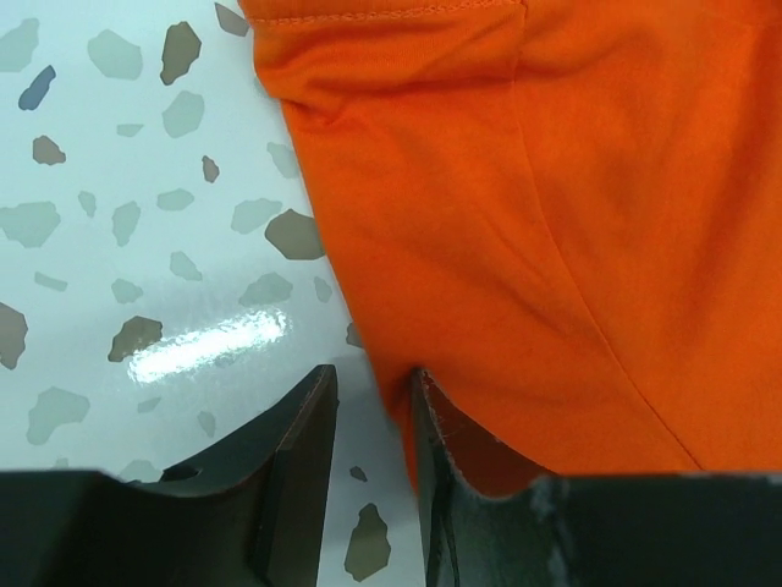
Operator: Ignoring left-right and up-down, how far ahead of the fingers along the gripper's pointing direction is the orange cloth located at (544,177)? Tell me briefly.
Robot: 1.8 in.
Operator: Which way should I jog the tool to line it up with the orange cloth located at (544,177), left or right? Answer in a sentence.
Robot: The answer is right.
